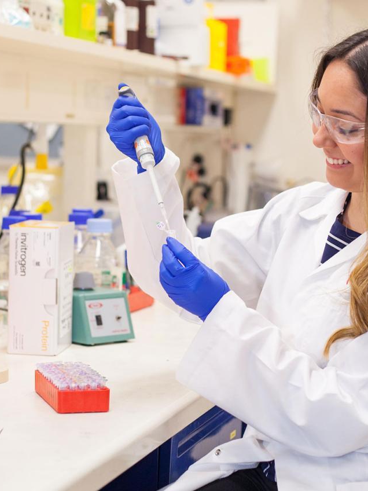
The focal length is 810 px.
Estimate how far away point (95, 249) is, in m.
2.166
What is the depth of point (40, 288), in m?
1.700
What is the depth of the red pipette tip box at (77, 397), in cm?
136.7
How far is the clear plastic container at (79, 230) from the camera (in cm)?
216.0
